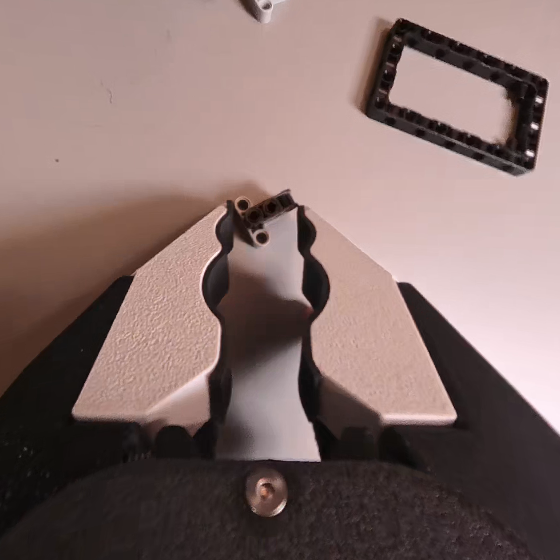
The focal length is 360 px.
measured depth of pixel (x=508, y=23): 0.19 meters
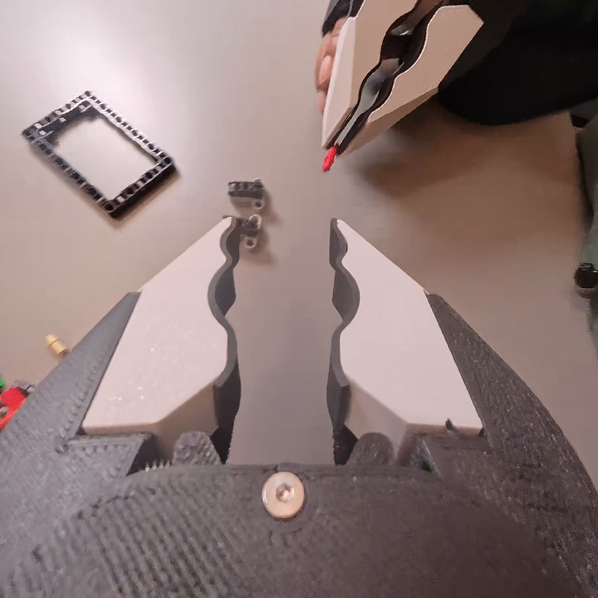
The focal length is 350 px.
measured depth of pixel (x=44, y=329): 0.19 meters
